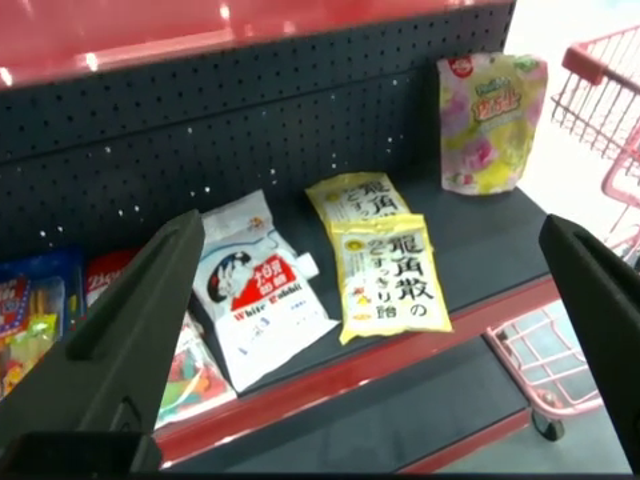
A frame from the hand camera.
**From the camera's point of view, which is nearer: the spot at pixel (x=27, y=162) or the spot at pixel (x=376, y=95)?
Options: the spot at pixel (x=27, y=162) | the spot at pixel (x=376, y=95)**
the spot at pixel (x=27, y=162)

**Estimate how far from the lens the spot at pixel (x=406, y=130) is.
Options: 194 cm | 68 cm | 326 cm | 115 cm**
68 cm

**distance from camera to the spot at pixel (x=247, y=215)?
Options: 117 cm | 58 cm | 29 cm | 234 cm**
58 cm

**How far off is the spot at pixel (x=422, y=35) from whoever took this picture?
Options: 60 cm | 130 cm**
60 cm

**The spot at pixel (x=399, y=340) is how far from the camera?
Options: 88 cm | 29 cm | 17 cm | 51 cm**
51 cm

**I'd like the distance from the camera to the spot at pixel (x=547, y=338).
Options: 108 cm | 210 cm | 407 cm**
108 cm

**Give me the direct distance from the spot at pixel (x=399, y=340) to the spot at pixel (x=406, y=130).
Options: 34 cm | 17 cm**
34 cm

